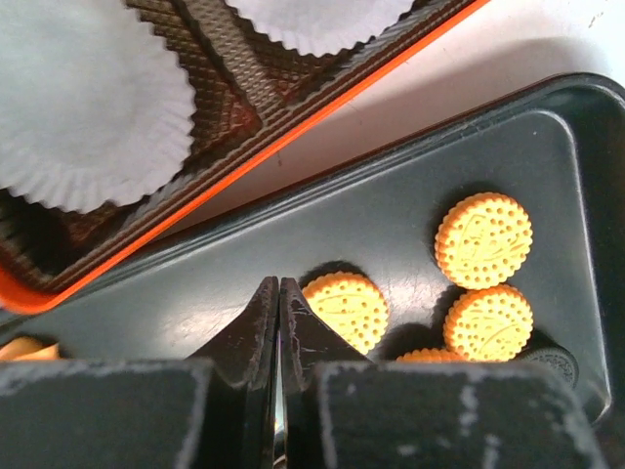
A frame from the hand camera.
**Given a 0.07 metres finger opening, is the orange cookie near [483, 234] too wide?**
nope

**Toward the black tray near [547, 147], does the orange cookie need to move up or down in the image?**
up

